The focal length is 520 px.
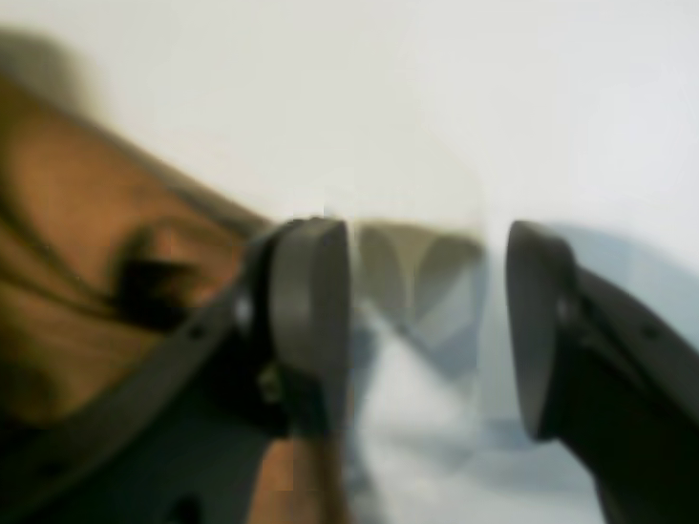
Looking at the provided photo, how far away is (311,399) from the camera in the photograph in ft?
0.288

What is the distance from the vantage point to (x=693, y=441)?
0.055m

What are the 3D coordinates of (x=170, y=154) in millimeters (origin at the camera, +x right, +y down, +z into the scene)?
(-40, -24, 126)

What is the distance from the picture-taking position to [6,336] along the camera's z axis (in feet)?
0.438

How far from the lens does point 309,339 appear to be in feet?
0.274

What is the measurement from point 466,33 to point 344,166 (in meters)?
0.039

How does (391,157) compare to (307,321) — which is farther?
(391,157)

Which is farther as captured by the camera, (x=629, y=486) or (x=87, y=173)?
(x=87, y=173)

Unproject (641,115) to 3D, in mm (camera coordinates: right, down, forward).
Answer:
(65, -33, 111)

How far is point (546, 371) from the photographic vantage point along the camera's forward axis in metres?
0.082

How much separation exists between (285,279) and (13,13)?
8.1cm

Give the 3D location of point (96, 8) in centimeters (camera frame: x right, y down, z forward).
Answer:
(-4.9, -4.9, 11.1)

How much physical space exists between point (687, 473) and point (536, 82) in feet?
0.272

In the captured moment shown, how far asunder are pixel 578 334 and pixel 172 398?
0.192 ft

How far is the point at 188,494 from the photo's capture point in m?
0.075

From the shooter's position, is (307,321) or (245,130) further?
(245,130)

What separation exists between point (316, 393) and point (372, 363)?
2.93 inches

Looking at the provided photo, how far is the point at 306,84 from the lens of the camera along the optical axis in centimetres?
11.6

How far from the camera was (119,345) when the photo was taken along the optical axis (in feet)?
0.415

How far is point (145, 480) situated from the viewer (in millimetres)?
65

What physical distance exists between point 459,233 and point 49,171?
94 mm
